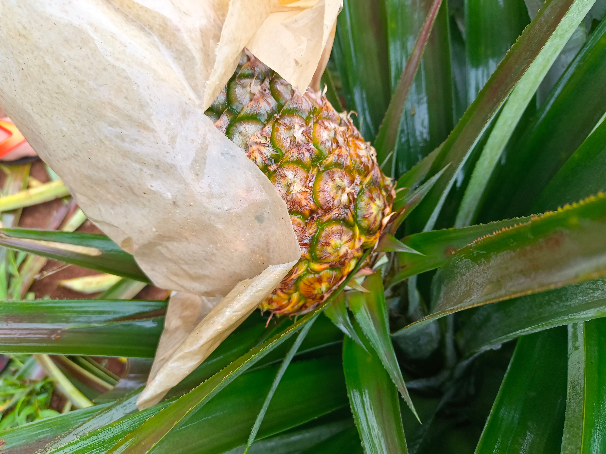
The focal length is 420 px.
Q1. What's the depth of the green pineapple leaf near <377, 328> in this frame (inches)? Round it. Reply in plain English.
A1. 11 inches from the camera.

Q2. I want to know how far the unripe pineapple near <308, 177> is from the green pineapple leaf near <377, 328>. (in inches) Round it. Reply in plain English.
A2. My estimate is 4 inches.

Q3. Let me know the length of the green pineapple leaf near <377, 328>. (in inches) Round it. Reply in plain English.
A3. 4 inches or so.

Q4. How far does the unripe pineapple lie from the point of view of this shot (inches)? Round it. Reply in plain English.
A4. Looks like 11 inches.

